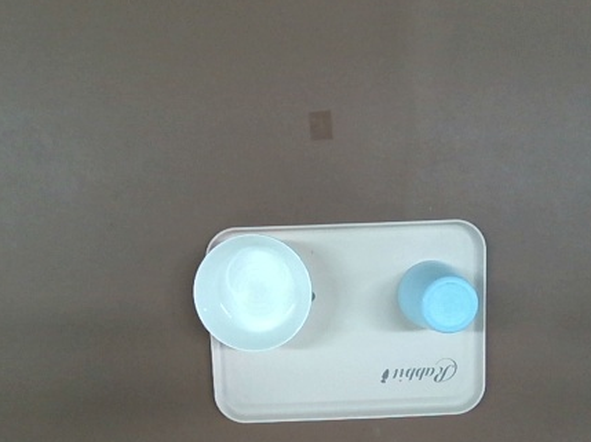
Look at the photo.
right or left: where does the white bowl @ (252, 285) have to go to get to the light blue cup? right
To bring the white bowl @ (252, 285) to the tray @ (356, 361), should the robot move it toward the left or the right side of the image? right
Is the white bowl @ (252, 285) wider than 23 cm across? (Y/N) N
In the image, to move the white bowl @ (252, 285) to the tray @ (356, 361), is the direction down or up? down
